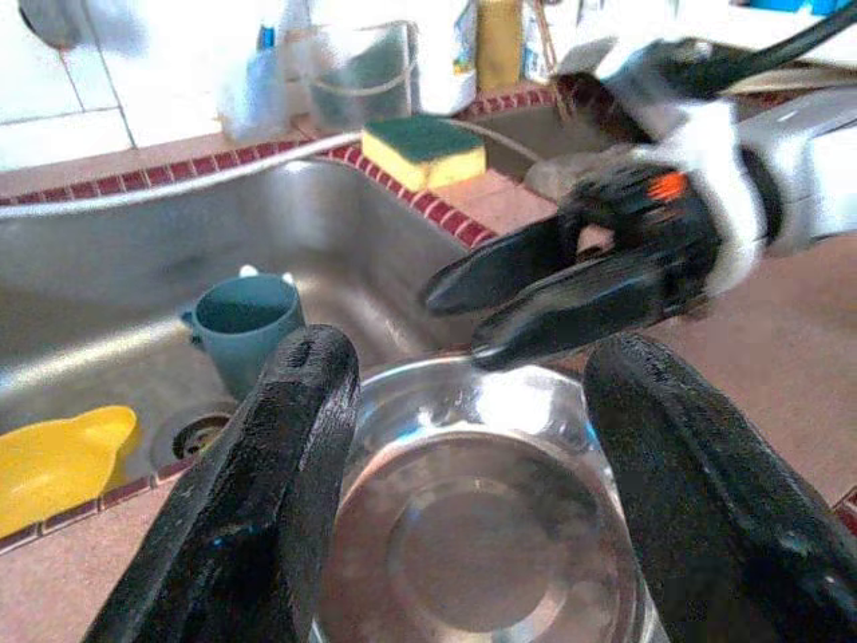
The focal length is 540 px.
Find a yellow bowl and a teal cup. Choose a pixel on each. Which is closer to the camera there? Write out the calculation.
Yellow bowl: pixel (58, 462), depth ≈ 35.3 cm
Teal cup: pixel (243, 318), depth ≈ 45.2 cm
Depths: 35.3 < 45.2
Answer: yellow bowl
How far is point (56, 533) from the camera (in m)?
0.193
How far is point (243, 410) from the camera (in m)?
0.075
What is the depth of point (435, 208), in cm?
40.7
